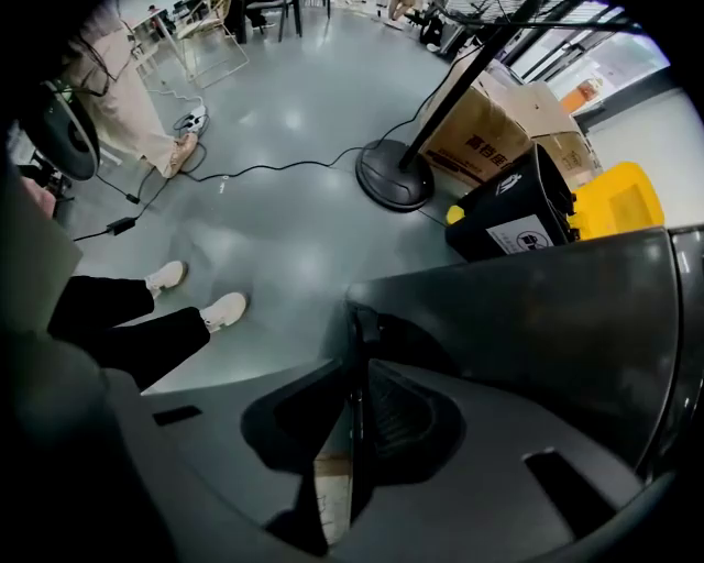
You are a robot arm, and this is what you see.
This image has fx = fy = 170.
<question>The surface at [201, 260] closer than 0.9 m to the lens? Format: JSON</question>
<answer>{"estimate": true}</answer>
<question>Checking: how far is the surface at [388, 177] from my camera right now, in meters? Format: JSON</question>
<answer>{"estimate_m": 0.704}</answer>
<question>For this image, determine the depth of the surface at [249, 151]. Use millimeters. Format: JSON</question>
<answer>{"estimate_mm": 626}</answer>
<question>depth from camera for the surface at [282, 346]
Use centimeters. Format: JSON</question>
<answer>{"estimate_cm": 63.5}</answer>
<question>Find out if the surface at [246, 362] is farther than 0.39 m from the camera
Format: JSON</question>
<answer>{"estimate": true}</answer>
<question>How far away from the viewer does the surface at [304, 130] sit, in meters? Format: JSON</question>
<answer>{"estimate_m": 0.680}</answer>
